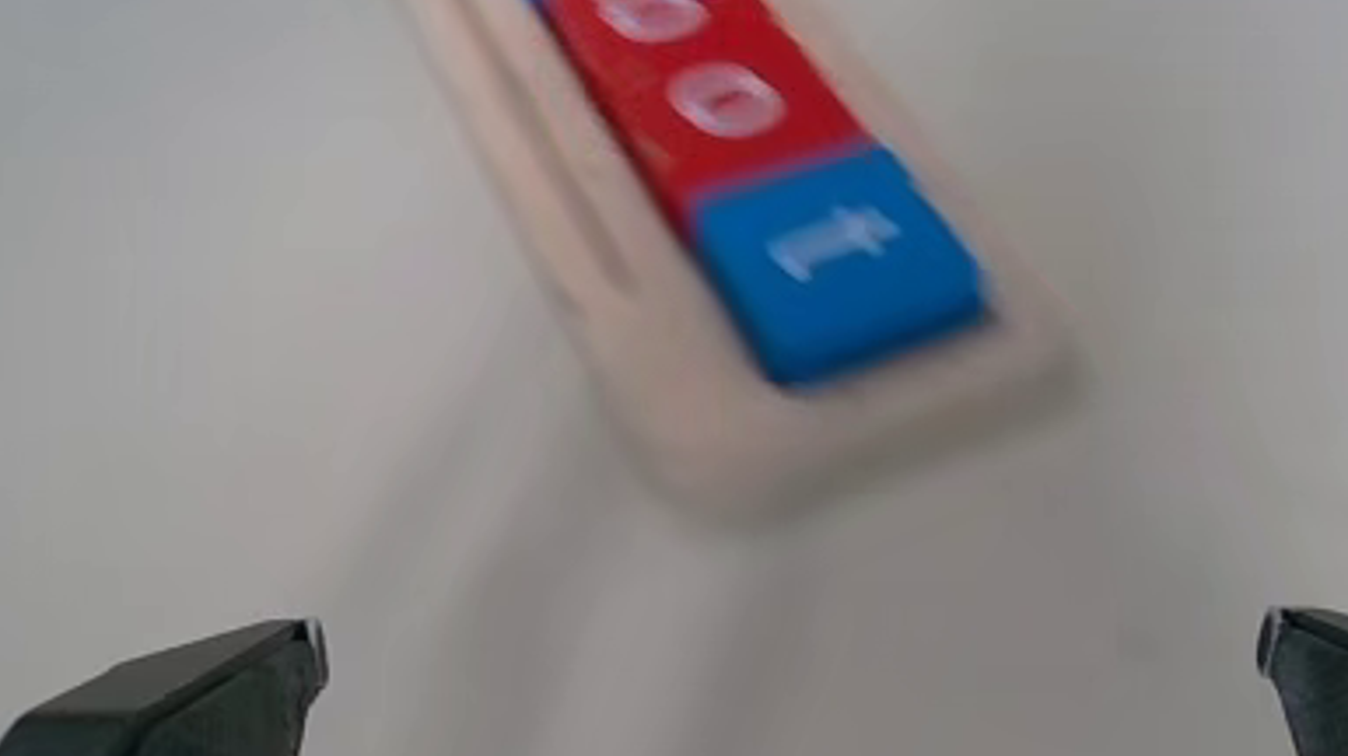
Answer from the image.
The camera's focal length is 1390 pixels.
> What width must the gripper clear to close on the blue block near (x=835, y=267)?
roughly 3.4 centimeters
